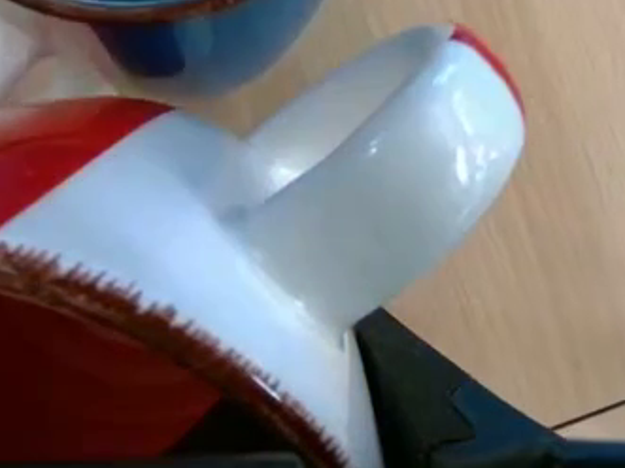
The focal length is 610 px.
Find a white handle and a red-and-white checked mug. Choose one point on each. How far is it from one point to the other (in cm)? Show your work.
White handle: pixel (391, 144), depth ≈ 7.6 cm
Red-and-white checked mug: pixel (82, 270), depth ≈ 6.0 cm
Offset in the image plane ≈ 3.6 cm
Depth offset = 7.6 - 6.0 = 1.6 cm
Total distance = sqrt(offset in the image plane^2 + depth offset^2) = sqrt(3.6^2 + 1.6^2) = 3.9 cm
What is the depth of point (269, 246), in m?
0.078
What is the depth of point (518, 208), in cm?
20.0
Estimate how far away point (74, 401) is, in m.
0.120
